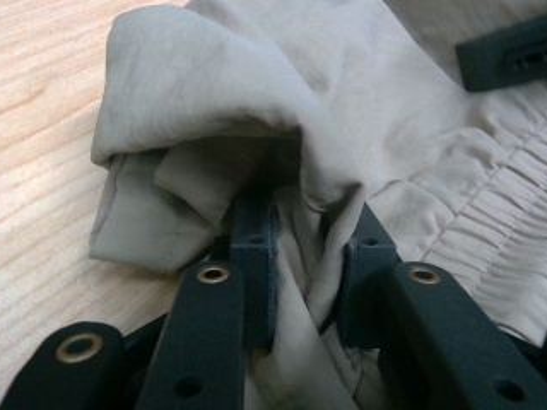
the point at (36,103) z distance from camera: 13.5 cm
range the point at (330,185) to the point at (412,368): 3.9 cm
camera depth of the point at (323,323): 8.5 cm
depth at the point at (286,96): 7.7 cm
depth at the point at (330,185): 8.2 cm
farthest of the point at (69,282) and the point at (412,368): The point at (69,282)
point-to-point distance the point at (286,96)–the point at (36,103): 10.9 cm
